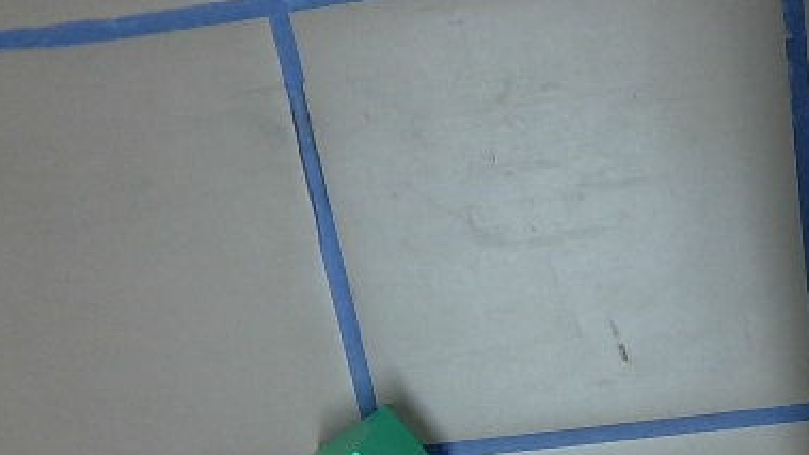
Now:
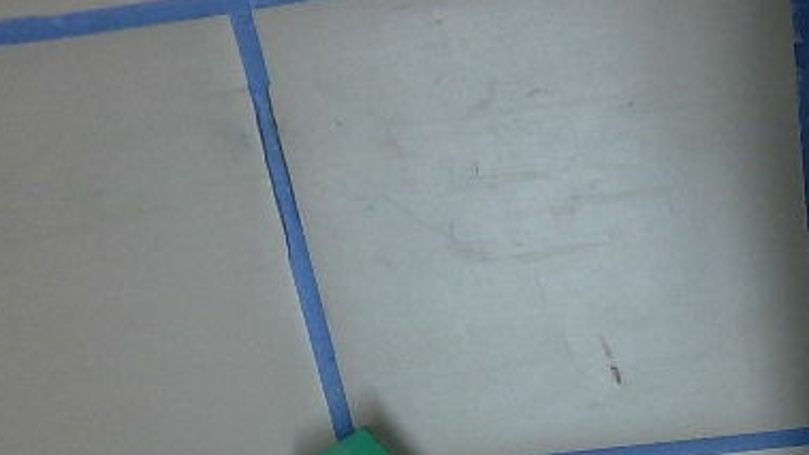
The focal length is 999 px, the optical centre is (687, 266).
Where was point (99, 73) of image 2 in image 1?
[148, 72]
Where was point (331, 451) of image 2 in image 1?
[355, 429]
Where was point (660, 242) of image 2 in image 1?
[664, 226]
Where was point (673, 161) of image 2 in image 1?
[675, 150]
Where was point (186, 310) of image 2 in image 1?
[222, 294]
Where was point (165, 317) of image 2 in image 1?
[202, 300]
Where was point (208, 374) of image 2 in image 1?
[241, 355]
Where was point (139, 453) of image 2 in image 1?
[175, 432]
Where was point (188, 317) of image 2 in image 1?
[224, 300]
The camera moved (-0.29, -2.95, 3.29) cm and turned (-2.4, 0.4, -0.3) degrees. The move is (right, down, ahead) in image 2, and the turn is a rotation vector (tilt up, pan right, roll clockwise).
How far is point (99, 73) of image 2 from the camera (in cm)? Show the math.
In image 1: (148, 72)
Lens distortion: small
Corrected for the turn = (148, 72) rotated by (2.4, -0.4, 0.3) degrees = (135, 24)
Disparity in y = 24 - 73 = -49 px
Pixels from centre = 24 - 266 = -242 px
Depth = (focal length * move down - pixels from centre * move ahead) / disparity = (999 * (-2.95) - (-242) * 3.29) / (-49) = (-2947.05 - (-796.18)) / (-49) = -2150.87 / (-49) = 43.9 cm
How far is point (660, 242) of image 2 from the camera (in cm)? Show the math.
In image 1: (664, 226)
Lens distortion: small
Corrected for the turn = (664, 226) rotated by (2.4, -0.4, 0.3) degrees = (657, 184)
Disparity in y = 184 - 242 = -58 px
Pixels from centre = 184 - 266 = -82 px
Depth = (focal length * move down - pixels from centre * move ahead) / disparity = (999 * (-2.95) - (-82) * 3.29) / (-58) = (-2947.05 - (-269.78)) / (-58) = -2677.27 / (-58) = 46.2 cm
